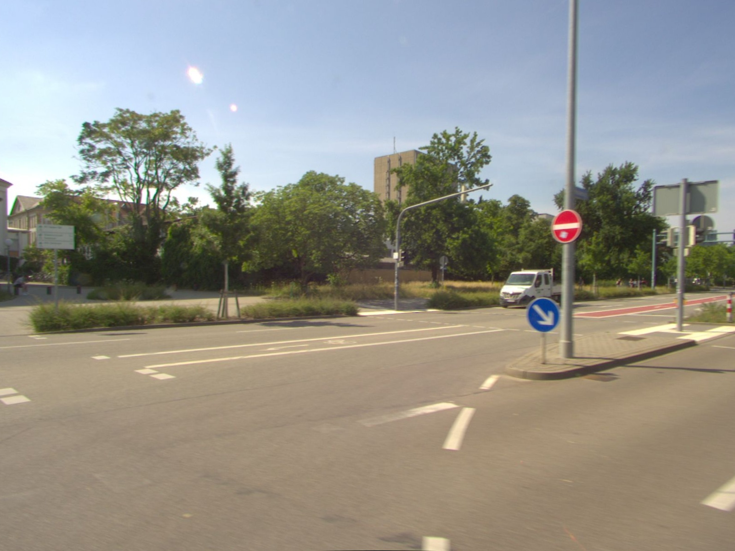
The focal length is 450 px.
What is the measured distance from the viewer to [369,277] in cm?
4907

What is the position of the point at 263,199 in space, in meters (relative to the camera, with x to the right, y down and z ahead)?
(-6.26, -4.38, 27.43)

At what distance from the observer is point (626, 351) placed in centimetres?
932

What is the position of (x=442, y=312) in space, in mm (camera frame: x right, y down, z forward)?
(4082, 1957, 24337)

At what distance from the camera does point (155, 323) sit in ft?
54.6

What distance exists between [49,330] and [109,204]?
3547 centimetres

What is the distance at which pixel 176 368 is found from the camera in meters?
8.21

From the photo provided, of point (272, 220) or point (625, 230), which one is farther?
point (625, 230)

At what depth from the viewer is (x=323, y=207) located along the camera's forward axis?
26213 mm

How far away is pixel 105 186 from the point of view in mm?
45670

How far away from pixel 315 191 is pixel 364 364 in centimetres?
2125

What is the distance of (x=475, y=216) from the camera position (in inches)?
1580

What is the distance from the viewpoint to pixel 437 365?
8587 millimetres

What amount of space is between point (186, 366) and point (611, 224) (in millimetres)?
69928

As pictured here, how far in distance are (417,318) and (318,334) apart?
7.13 metres

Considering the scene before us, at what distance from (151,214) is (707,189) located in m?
45.4

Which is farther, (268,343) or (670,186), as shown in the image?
(670,186)

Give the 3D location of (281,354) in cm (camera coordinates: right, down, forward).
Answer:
(-189, 168, 996)

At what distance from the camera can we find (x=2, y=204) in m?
78.2

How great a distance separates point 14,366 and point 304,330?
814 cm

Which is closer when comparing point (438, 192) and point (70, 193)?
point (438, 192)

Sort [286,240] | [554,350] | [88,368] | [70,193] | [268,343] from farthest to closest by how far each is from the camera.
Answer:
1. [70,193]
2. [286,240]
3. [268,343]
4. [554,350]
5. [88,368]

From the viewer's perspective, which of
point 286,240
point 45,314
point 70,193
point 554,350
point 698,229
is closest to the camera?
point 554,350
